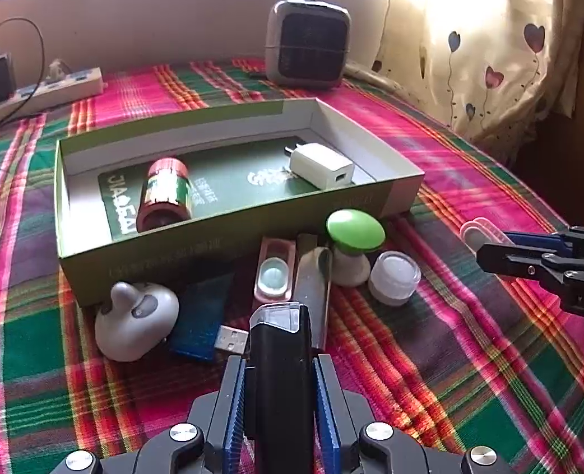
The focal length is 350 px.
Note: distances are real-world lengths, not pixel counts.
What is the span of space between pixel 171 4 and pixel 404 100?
1.491ft

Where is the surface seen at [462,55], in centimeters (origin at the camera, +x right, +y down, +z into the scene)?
(34.2, -37.5, 56.7)

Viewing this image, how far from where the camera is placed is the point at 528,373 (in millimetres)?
162

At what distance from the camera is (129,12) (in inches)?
18.55

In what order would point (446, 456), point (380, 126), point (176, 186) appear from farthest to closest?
1. point (380, 126)
2. point (176, 186)
3. point (446, 456)

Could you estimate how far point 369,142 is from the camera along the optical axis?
285 mm

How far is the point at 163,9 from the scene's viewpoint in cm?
49.5

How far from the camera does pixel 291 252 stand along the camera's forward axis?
0.587ft

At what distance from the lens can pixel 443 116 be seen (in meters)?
0.611

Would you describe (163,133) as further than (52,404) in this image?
Yes

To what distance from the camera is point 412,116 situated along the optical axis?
47.5 cm

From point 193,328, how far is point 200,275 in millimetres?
39

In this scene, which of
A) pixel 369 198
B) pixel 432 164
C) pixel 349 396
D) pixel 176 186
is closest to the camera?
pixel 349 396

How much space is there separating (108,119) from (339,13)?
341 mm

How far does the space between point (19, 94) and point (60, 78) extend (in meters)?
0.067

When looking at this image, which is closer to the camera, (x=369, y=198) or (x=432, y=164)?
(x=369, y=198)

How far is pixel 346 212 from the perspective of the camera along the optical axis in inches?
7.78

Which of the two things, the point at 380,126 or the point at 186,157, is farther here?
the point at 380,126

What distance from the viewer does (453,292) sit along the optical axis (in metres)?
0.205

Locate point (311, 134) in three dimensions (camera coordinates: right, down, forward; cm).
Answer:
(2.1, -10.5, 34.1)

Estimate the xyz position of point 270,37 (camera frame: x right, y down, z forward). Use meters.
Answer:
(-0.027, -0.285, 0.430)

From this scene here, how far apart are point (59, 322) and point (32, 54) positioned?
58.9 centimetres

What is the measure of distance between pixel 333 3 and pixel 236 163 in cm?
54.7
